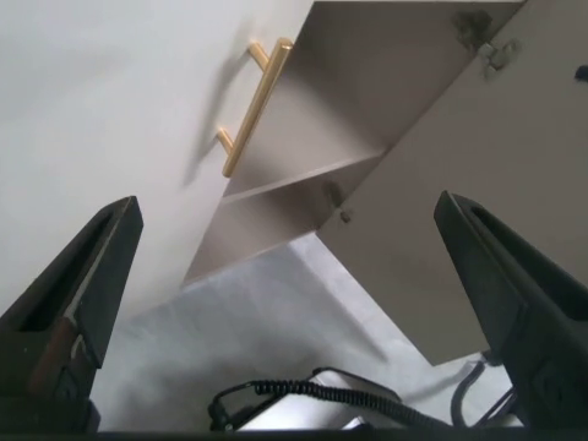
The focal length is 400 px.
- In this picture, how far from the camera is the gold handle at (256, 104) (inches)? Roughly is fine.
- About 13 inches from the camera.
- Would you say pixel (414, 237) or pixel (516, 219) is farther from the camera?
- My answer is pixel (414, 237).
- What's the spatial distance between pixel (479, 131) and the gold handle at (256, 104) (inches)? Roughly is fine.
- Somewhere around 16 inches.
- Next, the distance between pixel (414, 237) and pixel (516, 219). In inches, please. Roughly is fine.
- The distance is about 7 inches.
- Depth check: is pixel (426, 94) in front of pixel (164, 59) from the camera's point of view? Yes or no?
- no
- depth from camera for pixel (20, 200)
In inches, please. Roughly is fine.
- Around 11 inches.
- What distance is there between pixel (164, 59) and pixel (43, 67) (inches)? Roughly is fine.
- ~3 inches
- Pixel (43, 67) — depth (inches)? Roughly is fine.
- Roughly 8 inches.
